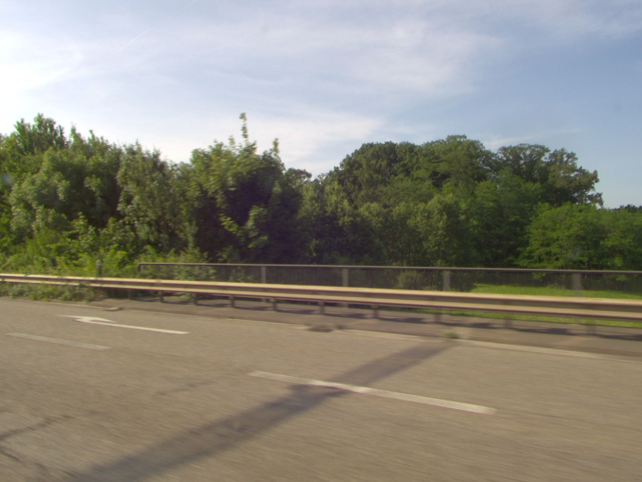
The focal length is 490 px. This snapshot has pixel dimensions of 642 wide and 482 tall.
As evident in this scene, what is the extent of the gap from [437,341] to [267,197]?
11.2 m

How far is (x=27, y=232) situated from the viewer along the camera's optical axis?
2091 centimetres

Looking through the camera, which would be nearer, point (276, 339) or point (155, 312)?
point (276, 339)

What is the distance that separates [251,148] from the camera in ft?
62.8

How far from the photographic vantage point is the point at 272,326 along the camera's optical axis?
395 inches

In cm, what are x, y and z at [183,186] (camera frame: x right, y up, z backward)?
(-531, 202, -1865)

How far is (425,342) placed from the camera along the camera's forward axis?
27.5ft

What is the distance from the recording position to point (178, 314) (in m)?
11.9

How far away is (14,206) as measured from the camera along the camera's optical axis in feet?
69.5

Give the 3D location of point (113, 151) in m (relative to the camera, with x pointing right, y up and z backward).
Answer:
(-10.09, 4.16, -23.38)

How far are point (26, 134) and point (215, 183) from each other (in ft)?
52.2

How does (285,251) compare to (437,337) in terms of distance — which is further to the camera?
(285,251)

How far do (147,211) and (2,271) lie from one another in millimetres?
7688

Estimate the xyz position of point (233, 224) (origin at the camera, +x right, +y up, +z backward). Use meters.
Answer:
(-3.46, 0.63, -19.06)

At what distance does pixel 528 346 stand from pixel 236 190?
475 inches

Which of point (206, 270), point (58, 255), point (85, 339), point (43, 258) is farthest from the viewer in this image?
point (43, 258)

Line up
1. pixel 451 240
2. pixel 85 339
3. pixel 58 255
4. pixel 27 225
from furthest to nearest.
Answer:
1. pixel 451 240
2. pixel 27 225
3. pixel 58 255
4. pixel 85 339

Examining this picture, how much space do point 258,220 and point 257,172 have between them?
5.84 ft

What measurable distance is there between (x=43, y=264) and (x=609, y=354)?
1570 centimetres

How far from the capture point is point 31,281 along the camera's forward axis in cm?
1649

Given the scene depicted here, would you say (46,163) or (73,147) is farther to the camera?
(73,147)

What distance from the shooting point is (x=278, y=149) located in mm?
19362

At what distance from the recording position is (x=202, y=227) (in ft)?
61.2
